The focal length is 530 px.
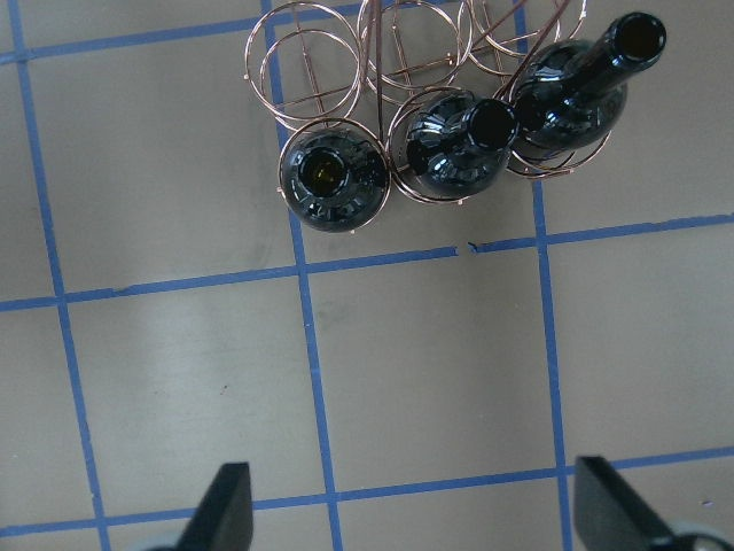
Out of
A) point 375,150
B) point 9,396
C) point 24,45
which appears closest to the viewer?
point 375,150

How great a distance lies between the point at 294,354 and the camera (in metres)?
0.538

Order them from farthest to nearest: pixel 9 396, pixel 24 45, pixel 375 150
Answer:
1. pixel 9 396
2. pixel 24 45
3. pixel 375 150

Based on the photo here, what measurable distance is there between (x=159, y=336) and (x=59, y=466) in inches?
7.06

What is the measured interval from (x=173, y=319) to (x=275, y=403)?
13.4cm

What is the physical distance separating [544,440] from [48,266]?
1.748 ft

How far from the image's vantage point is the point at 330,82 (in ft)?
1.671

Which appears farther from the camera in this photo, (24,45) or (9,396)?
(9,396)

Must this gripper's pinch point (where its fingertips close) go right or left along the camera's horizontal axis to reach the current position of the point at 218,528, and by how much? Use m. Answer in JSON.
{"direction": "left", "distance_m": 0.044}

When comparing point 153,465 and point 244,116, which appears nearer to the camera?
point 244,116

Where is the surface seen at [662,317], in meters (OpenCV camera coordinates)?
(0.289, 0.045, 0.530)

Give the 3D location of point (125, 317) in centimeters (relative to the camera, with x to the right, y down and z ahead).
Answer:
(-25.1, 4.6, 53.6)

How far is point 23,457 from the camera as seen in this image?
1.813 ft

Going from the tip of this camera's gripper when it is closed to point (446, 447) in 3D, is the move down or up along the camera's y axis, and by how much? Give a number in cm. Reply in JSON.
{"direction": "down", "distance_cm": 12.0}

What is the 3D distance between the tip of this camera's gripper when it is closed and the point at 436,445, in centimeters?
40.9

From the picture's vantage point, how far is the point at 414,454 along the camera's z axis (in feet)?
1.798

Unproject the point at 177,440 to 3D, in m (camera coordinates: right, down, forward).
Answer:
(-0.204, 0.174, 0.549)

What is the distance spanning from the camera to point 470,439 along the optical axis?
21.49 inches

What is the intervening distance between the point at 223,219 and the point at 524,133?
0.986 ft

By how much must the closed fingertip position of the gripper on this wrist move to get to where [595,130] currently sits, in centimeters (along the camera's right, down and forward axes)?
(13.0, -15.0, 17.6)

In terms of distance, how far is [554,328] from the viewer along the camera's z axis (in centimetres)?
53.3

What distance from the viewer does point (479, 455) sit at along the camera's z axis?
1.796 feet

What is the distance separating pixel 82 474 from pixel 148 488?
0.071 meters

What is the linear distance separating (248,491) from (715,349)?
0.544m

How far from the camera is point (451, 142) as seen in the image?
322 millimetres

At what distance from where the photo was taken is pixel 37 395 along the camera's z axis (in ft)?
1.789

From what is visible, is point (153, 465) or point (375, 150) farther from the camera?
point (153, 465)
